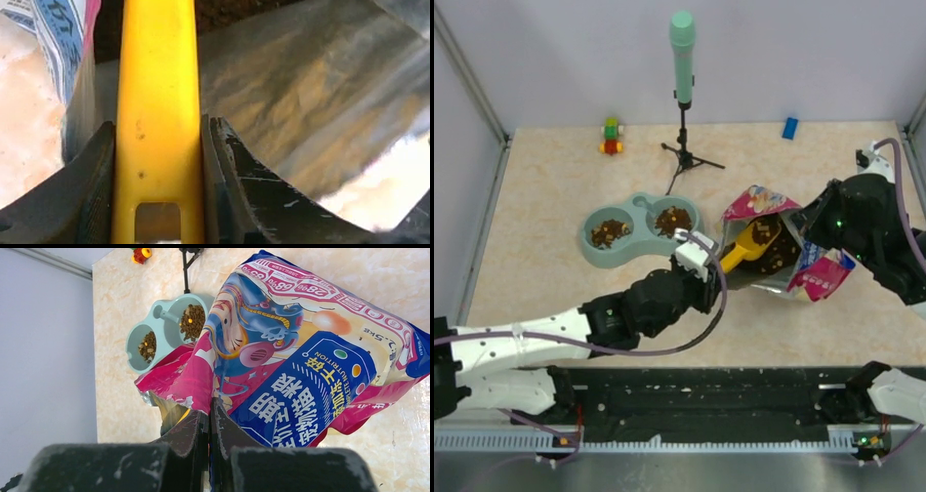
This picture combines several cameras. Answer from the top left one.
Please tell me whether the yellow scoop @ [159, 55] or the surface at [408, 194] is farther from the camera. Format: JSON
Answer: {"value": "surface at [408, 194]"}
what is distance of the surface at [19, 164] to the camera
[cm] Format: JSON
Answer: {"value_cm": 32.8}
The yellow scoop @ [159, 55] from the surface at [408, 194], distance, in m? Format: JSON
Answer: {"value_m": 0.301}
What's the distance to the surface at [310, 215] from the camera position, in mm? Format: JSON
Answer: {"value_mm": 88}
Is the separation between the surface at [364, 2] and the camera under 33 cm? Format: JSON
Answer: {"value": true}
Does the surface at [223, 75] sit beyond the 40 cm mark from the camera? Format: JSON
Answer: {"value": false}
